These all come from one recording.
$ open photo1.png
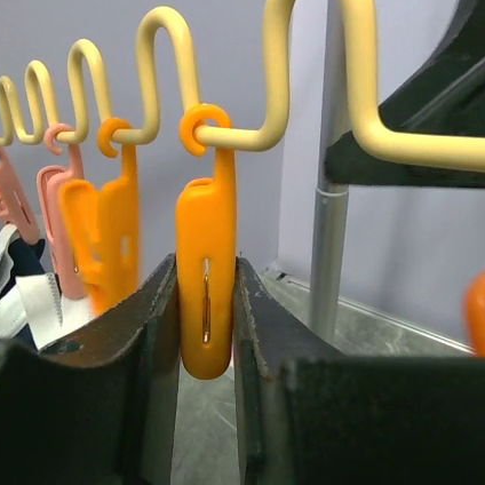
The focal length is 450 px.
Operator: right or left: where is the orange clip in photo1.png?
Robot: left
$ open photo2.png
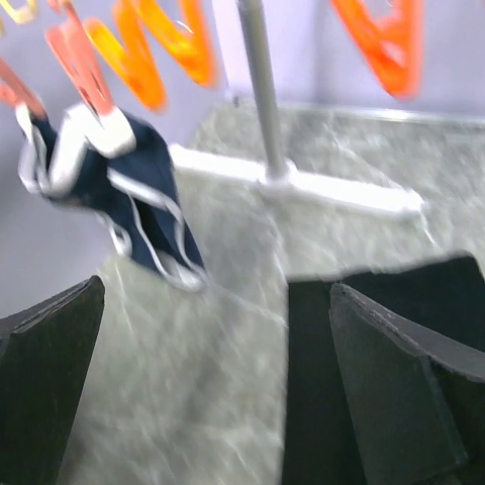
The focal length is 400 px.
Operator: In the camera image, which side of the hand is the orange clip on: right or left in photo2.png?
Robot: right
